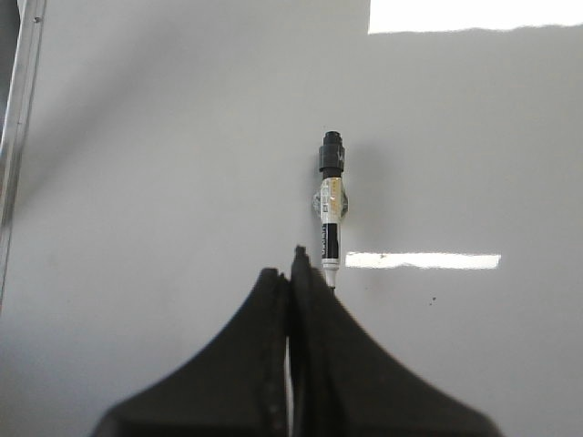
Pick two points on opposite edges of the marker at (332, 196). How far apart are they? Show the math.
Actual size ≈ 12.9 cm
Opposite edges: (332, 131), (334, 288)
Size in pixels = √((334 - 332)² + (288 - 131)²) = 157 px
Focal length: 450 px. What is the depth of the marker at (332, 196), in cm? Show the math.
Depth = focal length · actual size / size in pixels = 450 · 12.9 / 157 = 37.0 cm
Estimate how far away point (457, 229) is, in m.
0.376
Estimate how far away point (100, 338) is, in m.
0.368
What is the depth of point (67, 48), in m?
0.433
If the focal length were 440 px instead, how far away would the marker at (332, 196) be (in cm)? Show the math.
Depth = focal length · actual size / size in pixels = 440 · 12.9 / 157 = 36.2 cm
